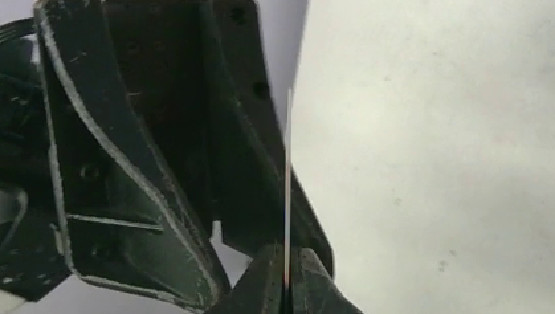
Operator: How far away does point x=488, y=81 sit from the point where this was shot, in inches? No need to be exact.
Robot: 16 inches
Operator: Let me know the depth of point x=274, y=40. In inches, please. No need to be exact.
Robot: 31 inches
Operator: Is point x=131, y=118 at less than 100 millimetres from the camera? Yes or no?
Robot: no
